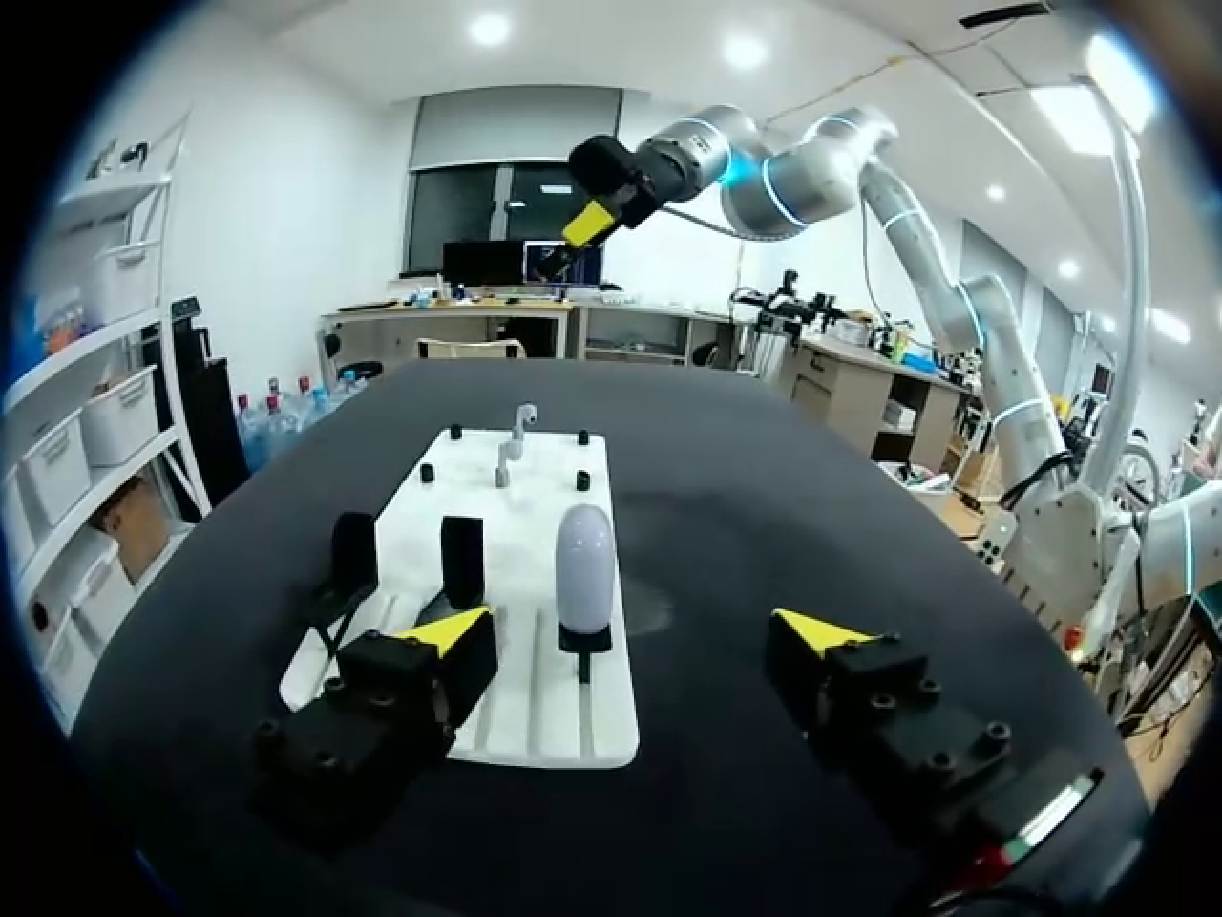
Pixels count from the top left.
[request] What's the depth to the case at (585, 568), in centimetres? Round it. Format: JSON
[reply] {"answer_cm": 15}
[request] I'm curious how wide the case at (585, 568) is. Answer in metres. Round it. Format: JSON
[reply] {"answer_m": 0.02}
